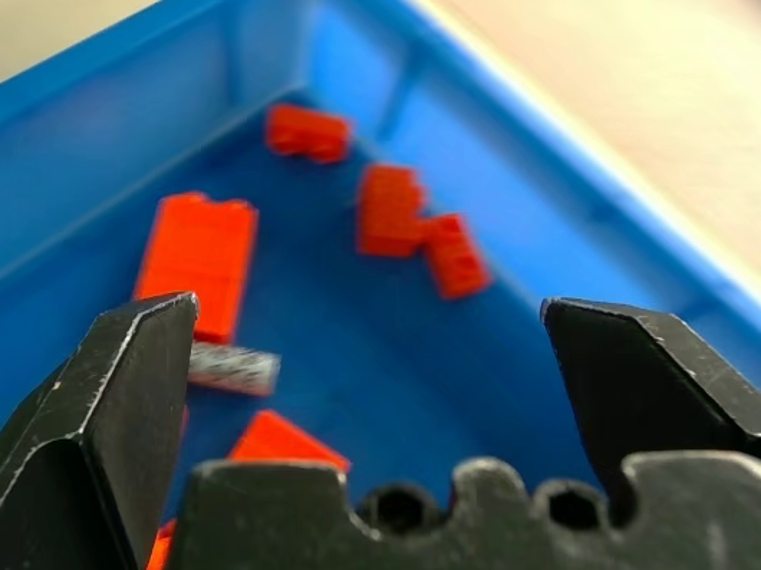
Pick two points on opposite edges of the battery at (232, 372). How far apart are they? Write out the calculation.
Real span ≈ 1.4 cm
Edge pixels: (229, 390), (238, 346)
Span in the image = √((238 − 229)² + (390 − 346)²) = 45 px
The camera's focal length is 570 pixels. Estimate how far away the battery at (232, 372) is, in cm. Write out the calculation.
Depth = focal length × real span / span in the image = 570 × 1.4 / 45 = 17.7 cm
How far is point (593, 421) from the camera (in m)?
0.083
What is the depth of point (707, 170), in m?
0.261
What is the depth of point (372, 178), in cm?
21.4
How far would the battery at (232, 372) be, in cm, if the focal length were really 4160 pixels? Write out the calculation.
Depth = focal length × real span / span in the image = 4160 × 1.4 / 45 = 129.4 cm
